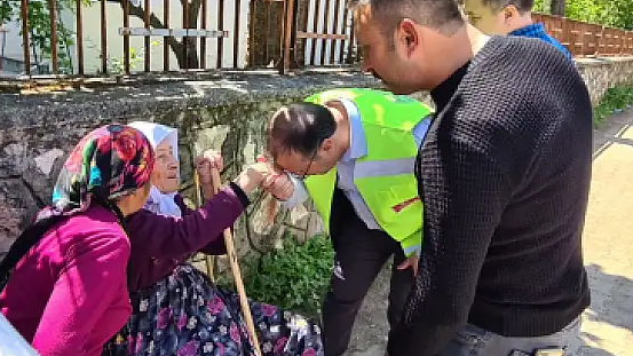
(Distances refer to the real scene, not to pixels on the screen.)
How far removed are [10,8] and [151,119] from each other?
12.3 ft

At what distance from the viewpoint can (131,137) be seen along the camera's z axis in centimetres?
189

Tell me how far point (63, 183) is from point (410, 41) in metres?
1.21

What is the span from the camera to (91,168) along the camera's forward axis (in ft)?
5.88

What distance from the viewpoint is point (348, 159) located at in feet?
8.50

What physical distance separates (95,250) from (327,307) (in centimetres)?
156

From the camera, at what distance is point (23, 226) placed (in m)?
2.26

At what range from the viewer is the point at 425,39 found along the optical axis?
1805 millimetres

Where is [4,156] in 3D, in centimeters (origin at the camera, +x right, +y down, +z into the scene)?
(-122, -8, 213)

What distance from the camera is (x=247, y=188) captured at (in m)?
2.21

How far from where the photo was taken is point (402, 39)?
1.82 m

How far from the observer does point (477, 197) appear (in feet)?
4.78

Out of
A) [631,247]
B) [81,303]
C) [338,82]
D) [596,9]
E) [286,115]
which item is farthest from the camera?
[596,9]

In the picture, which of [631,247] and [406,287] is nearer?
[406,287]

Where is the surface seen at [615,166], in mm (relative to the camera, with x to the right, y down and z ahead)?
(3985, -177, 8516)

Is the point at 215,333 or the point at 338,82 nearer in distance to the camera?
the point at 215,333

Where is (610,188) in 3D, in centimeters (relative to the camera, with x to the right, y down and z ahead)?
(340, 10, 739)

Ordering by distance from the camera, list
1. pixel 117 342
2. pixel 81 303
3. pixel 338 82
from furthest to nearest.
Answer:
pixel 338 82 > pixel 117 342 > pixel 81 303

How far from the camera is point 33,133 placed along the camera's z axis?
222 cm

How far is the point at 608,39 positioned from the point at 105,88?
1532 cm

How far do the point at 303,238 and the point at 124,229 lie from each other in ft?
8.35

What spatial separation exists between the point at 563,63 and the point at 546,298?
2.14 feet

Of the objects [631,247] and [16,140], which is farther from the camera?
[631,247]
